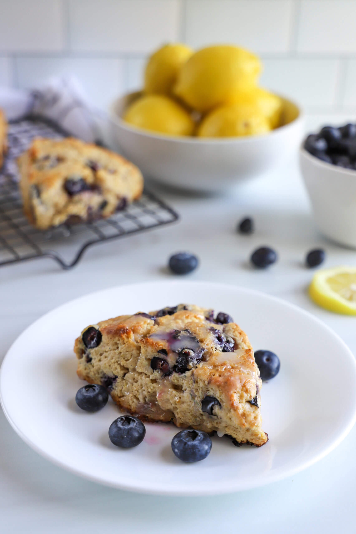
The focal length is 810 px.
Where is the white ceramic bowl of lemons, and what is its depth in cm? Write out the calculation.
Position in the image: (197, 141)
Opposite edges: (112, 117), (302, 130)
Size in the image = sqrt((302 - 112)^2 + (130 - 117)^2) = 190 px
Real size ≈ 14.2 cm
Distance = focal length * real size / size in the image = 810 * 14.2 / 190 = 60.5 cm
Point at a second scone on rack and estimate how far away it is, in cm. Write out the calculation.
Position in the image: (74, 182)
Opposite edges: (19, 182), (142, 182)
Size in the image = 142 - 19 = 123 px
Real size ≈ 8.3 cm
Distance = focal length * real size / size in the image = 810 * 8.3 / 123 = 54.7 cm
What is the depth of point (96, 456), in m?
0.385
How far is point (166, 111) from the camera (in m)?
0.605
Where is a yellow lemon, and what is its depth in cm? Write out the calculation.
Position in the image: (215, 76)
Opposite edges: (175, 93), (258, 58)
Size in the image = sqrt((258 - 175)^2 + (93 - 58)^2) = 90 px
Real size ≈ 6.6 cm
Distance = focal length * real size / size in the image = 810 * 6.6 / 90 = 59.4 cm
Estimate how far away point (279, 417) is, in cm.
41.1
